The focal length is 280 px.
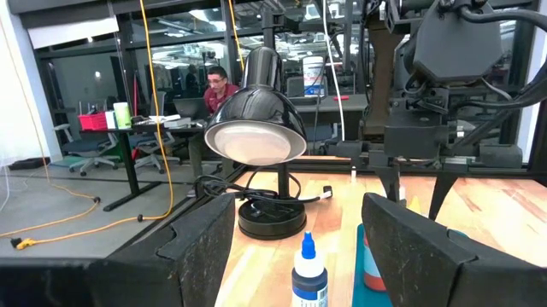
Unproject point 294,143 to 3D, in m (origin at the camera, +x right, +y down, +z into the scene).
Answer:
(0.024, -0.016, 0.360)

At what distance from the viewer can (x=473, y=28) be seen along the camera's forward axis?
0.742 ft

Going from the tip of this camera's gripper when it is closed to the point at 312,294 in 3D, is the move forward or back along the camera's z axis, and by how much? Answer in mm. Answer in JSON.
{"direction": "forward", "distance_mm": 149}

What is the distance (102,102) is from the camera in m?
3.580

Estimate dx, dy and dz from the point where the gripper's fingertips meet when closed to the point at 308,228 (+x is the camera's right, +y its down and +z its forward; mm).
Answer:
(49, 112, 390)

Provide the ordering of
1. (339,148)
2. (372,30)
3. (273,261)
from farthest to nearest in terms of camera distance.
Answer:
1. (372,30)
2. (273,261)
3. (339,148)

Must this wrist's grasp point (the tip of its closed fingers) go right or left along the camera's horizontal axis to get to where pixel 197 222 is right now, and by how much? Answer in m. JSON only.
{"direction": "left", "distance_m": 0.032}

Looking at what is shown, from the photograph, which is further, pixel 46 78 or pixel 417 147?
pixel 46 78

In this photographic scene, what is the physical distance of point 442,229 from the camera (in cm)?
7.4

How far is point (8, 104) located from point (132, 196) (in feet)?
7.672

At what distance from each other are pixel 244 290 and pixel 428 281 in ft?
1.113

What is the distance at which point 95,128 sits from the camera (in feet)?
7.911

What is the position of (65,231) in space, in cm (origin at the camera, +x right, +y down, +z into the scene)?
(-173.8, 62.2, 225.8)

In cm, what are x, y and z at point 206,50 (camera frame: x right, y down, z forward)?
(-92.3, -140.6, 366.4)

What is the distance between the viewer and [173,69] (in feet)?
12.319

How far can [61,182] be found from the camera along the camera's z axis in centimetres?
343.8

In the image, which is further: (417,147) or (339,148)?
(339,148)

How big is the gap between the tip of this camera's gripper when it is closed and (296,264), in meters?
0.180

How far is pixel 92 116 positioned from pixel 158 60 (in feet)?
5.446

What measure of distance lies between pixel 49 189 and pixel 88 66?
1.721 m

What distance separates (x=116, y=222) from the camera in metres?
2.366

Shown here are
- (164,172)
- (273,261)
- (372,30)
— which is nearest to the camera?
(273,261)

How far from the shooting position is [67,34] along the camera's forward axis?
3636 mm

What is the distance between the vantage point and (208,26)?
358.7 cm

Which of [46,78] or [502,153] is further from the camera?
[46,78]

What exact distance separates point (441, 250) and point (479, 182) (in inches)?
28.64

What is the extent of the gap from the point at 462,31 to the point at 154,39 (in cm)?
416.0
